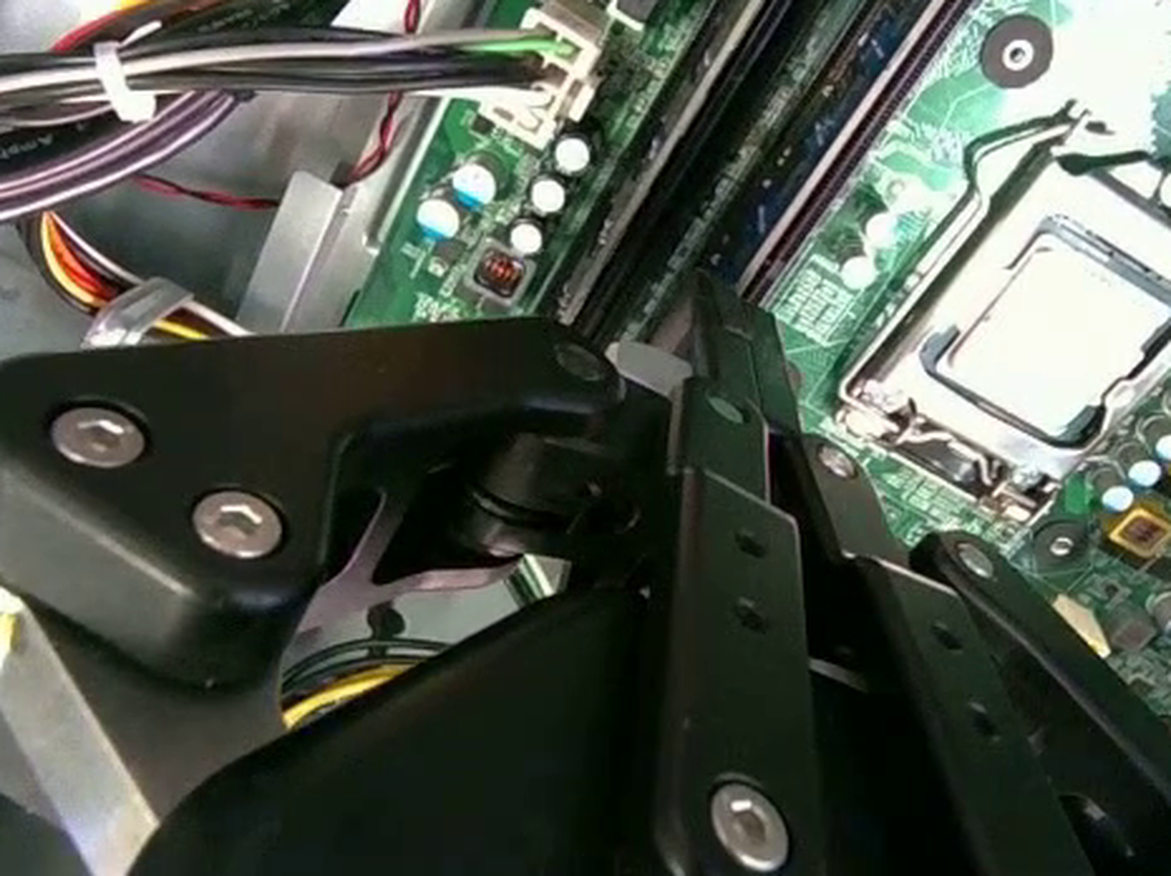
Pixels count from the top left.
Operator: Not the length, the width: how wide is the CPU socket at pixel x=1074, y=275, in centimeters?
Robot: 5.2 cm
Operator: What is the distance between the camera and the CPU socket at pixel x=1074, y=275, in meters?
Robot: 0.181 m
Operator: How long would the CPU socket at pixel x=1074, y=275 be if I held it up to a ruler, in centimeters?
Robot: 7.3 cm
